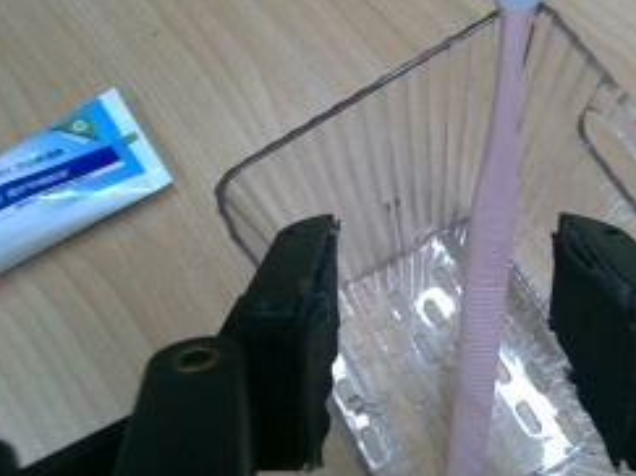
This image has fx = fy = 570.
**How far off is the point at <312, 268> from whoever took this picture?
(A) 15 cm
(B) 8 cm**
B

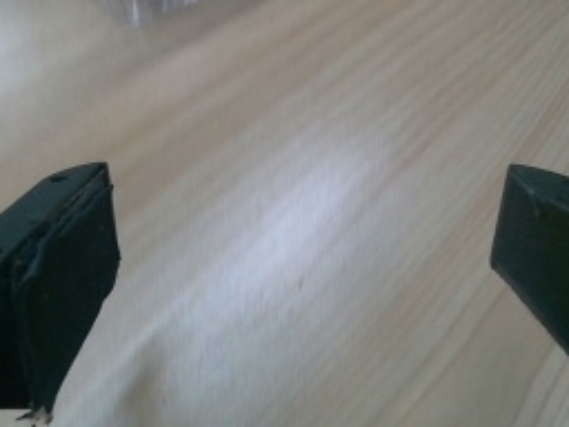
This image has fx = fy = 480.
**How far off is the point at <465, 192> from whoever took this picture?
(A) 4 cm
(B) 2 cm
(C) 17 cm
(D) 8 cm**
C

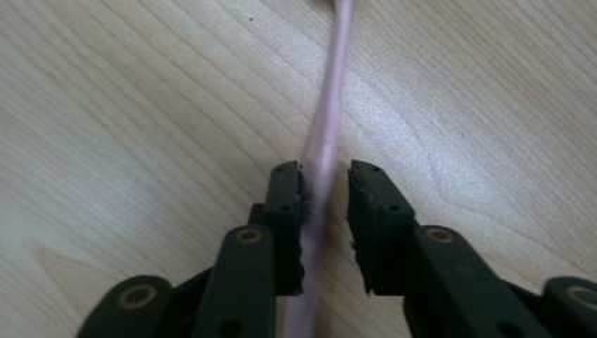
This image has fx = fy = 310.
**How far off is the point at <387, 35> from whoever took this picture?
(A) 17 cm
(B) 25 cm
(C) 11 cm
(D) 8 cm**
C

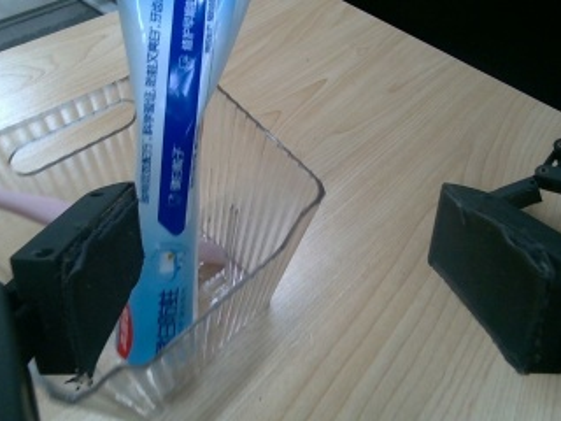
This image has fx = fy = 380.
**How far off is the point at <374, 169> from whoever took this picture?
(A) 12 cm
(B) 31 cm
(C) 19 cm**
B

